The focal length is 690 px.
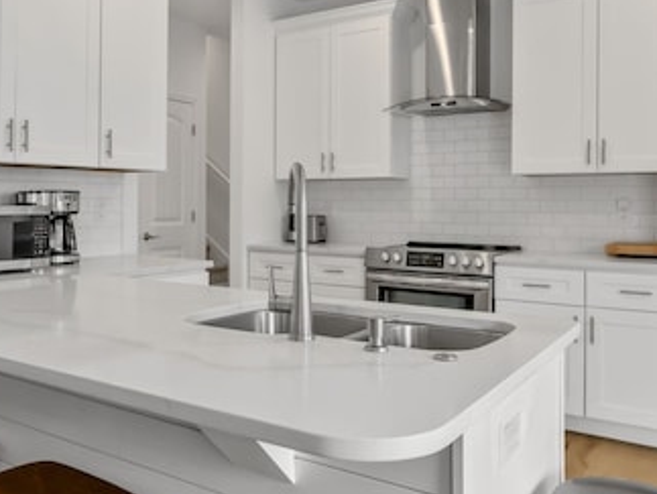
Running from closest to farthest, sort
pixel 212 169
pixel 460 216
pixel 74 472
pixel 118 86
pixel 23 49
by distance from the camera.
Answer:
1. pixel 74 472
2. pixel 23 49
3. pixel 118 86
4. pixel 460 216
5. pixel 212 169

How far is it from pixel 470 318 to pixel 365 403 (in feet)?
2.71

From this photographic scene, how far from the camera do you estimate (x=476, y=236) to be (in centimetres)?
468

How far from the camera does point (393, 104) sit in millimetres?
4611

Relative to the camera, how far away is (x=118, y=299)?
2.09 m

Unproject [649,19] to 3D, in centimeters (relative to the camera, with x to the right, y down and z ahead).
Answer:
(168, -121, 374)

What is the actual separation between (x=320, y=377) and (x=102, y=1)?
8.89 feet

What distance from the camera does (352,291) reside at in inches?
174

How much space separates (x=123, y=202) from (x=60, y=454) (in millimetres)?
2483

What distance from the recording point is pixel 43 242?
10.5 feet

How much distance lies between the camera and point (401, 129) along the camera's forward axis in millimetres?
4792

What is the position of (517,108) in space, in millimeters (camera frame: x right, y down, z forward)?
(1107, -827, 4167)

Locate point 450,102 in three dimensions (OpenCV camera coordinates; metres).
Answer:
(0.75, -0.91, 4.34)

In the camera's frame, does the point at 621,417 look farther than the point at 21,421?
Yes

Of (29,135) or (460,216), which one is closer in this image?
(29,135)

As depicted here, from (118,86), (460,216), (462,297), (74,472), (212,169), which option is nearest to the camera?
(74,472)

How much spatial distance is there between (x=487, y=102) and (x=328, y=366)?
11.1 ft

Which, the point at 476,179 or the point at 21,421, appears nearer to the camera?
the point at 21,421

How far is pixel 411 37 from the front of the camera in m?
4.79

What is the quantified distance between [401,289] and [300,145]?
1.38 metres

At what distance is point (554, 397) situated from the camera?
1.70 meters

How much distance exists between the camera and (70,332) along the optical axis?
1542 mm

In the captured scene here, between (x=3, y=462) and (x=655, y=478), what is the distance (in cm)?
281
